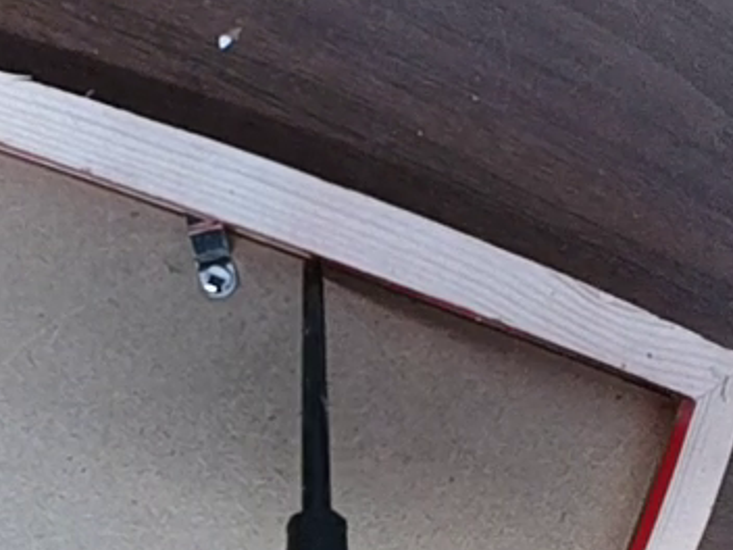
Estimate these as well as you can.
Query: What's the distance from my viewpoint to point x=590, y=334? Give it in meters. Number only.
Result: 0.165
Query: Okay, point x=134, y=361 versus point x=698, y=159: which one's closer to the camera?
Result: point x=134, y=361
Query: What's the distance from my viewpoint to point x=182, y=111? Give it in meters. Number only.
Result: 0.165
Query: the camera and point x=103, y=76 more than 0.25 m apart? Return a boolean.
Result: false
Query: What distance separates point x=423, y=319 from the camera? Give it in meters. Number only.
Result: 0.162
